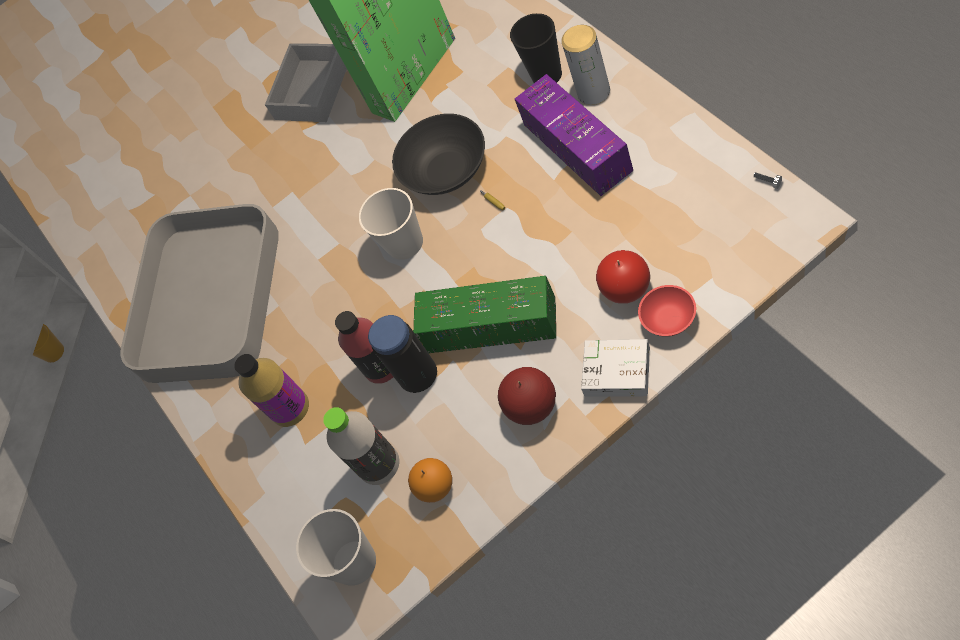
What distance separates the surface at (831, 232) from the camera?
It's roughly 1.6 m from the lens.

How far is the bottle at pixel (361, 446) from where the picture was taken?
1.5 m, roughly.

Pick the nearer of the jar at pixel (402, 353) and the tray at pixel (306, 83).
The jar sits closer.

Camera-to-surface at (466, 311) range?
Estimated at 1.6 m.

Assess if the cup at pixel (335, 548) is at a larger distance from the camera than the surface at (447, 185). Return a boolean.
False

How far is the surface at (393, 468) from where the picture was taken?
The surface at (393, 468) sits about 1.6 m away.

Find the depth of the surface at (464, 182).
Roughly 1.7 m.

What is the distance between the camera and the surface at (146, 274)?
It's roughly 1.8 m from the lens.

